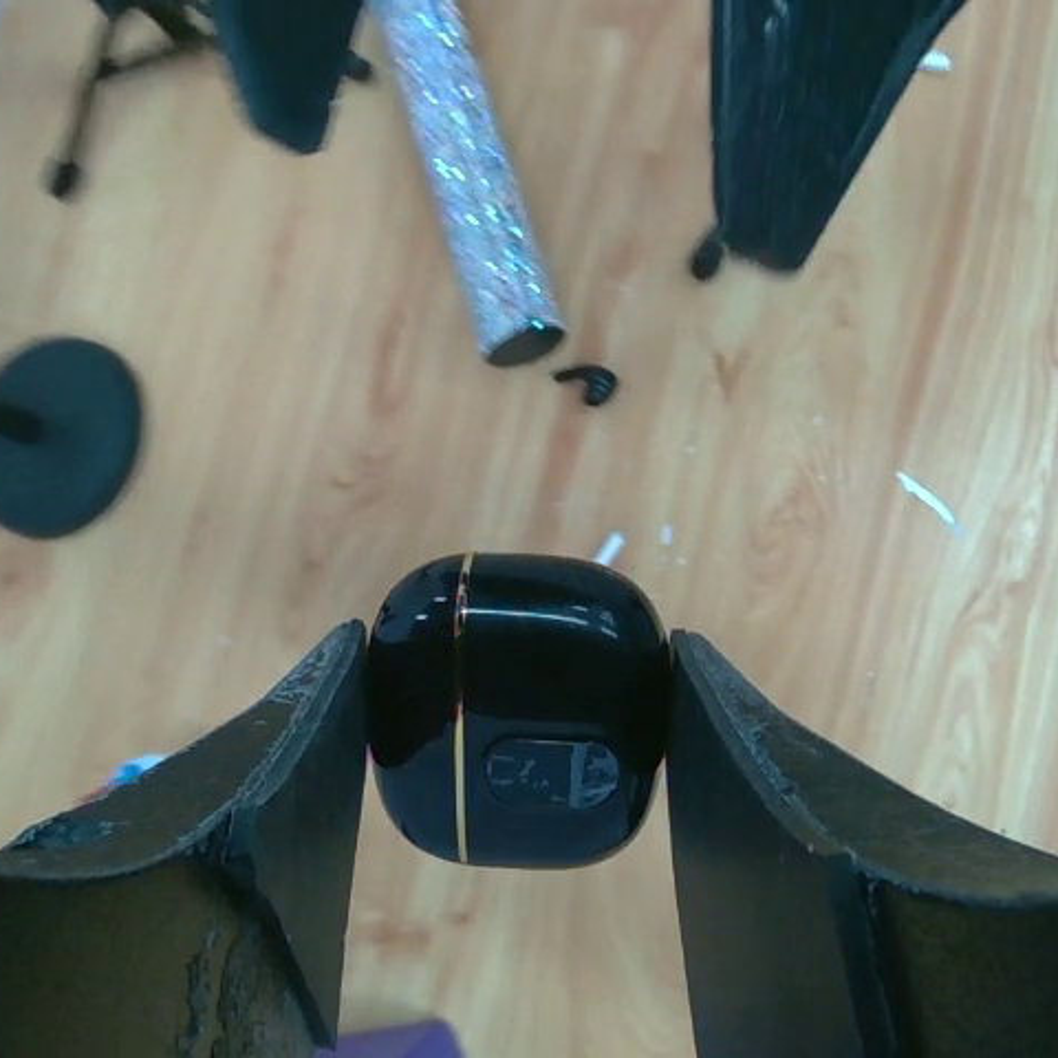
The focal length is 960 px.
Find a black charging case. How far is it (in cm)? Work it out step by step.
Pixel: (523, 752)
Edge pixels: (517, 556), (517, 865)
Apparent span = 865 - 556 = 309 px
Actual span ~ 4.8 cm
Depth = focal length * actual span / apparent span = 960 * 4.8 / 309 = 14.9 cm
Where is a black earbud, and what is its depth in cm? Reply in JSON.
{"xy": [591, 386], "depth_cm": 42.0}
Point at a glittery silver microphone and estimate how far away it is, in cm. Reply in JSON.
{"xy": [461, 179], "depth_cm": 42.4}
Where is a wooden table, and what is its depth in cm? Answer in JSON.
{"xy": [990, 331], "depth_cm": 38.6}
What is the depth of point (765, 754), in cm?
9.7
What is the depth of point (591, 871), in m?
0.40
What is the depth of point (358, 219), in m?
0.48
